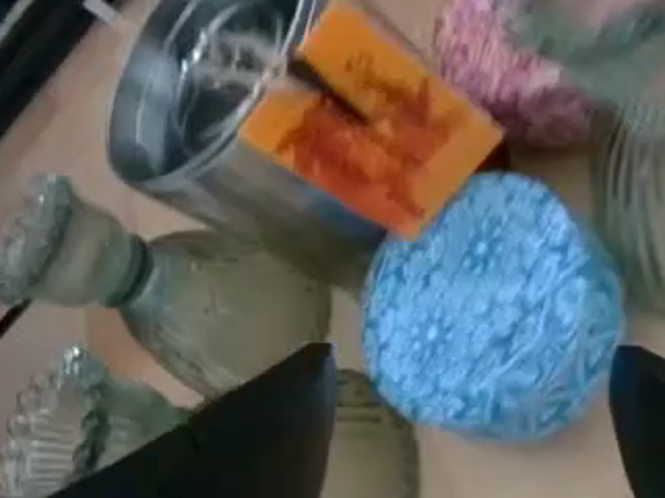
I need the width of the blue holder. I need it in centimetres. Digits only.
6.0
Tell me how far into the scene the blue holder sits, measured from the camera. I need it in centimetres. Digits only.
15.3
